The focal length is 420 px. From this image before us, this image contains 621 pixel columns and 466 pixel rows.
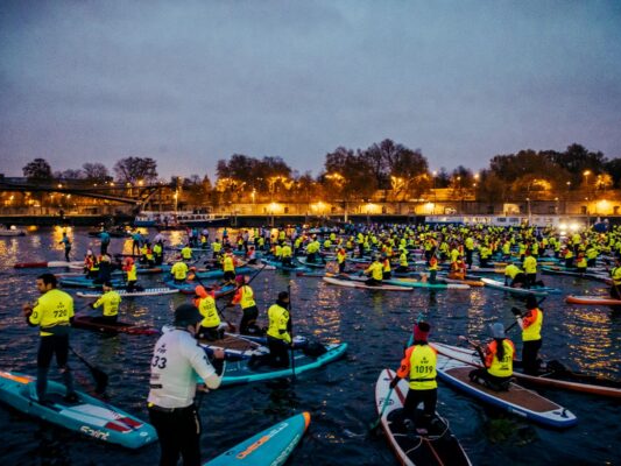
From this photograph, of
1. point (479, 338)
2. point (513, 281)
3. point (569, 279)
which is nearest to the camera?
point (479, 338)

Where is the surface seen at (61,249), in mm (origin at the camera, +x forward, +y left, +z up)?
(42140, 24466, -1671)

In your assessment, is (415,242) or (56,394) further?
(415,242)

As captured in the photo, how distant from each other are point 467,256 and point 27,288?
1092 inches

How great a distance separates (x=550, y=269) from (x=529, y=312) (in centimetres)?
2079

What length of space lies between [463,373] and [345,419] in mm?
3277

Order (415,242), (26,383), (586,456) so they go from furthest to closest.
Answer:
(415,242) → (26,383) → (586,456)

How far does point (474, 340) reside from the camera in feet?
46.6

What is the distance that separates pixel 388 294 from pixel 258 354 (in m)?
11.6

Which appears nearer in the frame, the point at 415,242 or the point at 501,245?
the point at 501,245

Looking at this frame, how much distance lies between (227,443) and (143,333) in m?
7.35

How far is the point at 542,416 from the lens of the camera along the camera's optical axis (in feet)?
26.5

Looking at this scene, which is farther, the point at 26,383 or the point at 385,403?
the point at 26,383

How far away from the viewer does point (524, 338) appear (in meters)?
9.77

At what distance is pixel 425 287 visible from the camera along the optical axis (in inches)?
872

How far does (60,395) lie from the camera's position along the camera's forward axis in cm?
851

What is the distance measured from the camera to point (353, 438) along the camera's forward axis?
26.4 feet

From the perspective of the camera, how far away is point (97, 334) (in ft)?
46.0

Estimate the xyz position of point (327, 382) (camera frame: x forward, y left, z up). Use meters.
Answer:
(10.48, -0.44, -3.72)

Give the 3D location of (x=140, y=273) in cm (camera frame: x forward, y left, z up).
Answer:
(2632, 1047, -249)

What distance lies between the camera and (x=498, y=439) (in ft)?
25.8

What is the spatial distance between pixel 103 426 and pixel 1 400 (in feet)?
10.5

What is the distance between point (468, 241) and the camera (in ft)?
103
